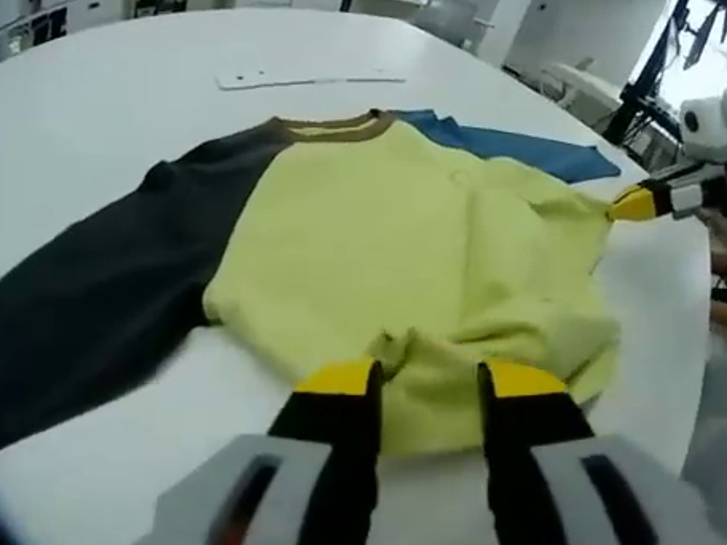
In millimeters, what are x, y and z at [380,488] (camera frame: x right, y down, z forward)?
(2, 99, 130)

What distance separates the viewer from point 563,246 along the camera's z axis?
242 millimetres

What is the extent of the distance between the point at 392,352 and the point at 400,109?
336 mm

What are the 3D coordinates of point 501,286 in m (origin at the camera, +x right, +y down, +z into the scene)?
(0.085, 0.010, 0.198)

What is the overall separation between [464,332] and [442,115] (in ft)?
1.095

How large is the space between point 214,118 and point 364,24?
71.1 cm

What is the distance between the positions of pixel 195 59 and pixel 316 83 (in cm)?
21.0

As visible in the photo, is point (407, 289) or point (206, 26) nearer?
point (407, 289)

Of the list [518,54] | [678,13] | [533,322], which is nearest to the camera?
[533,322]

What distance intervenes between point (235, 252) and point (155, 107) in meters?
0.245

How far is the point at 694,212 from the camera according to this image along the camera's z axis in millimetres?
186

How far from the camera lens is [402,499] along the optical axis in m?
0.128

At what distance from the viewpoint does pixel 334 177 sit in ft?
0.835

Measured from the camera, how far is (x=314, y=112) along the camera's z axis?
1.110ft

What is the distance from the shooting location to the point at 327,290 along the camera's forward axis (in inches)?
7.52

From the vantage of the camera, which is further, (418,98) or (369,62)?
(369,62)

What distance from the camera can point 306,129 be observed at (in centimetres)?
29.7

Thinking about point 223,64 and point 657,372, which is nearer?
point 657,372

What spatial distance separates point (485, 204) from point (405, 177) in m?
0.072

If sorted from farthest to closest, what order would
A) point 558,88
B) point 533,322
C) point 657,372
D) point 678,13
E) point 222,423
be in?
point 558,88
point 678,13
point 657,372
point 533,322
point 222,423

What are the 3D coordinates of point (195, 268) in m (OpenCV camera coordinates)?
(-0.099, 0.001, 0.180)

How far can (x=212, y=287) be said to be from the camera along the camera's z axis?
168 millimetres

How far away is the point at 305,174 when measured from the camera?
0.817 ft
